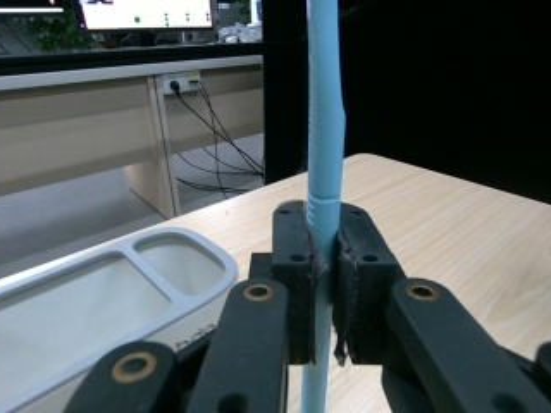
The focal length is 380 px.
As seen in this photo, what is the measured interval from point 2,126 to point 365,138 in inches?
48.41

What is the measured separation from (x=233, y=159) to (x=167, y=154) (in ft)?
2.01

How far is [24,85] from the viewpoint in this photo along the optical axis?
1.17 metres

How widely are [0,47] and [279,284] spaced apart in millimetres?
2024

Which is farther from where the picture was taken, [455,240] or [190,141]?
[190,141]

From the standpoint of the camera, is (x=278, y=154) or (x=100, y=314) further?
(x=278, y=154)

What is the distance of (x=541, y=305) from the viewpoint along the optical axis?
31.8 cm

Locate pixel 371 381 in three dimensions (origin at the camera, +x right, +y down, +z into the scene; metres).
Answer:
(0.066, 0.121, 0.256)

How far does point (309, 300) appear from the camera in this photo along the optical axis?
0.266 feet

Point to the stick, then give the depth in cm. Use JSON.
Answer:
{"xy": [324, 129], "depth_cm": 8.3}

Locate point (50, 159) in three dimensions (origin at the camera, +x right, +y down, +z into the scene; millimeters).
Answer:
(-814, -172, 1375)

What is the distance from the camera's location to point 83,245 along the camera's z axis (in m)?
1.66

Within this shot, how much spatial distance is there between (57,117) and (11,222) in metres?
0.84

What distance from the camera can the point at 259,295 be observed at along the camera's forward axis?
0.240 feet

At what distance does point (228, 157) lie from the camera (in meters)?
2.22

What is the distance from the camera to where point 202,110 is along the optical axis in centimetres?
168.3

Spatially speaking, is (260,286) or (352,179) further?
(352,179)

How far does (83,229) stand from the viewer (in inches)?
70.29
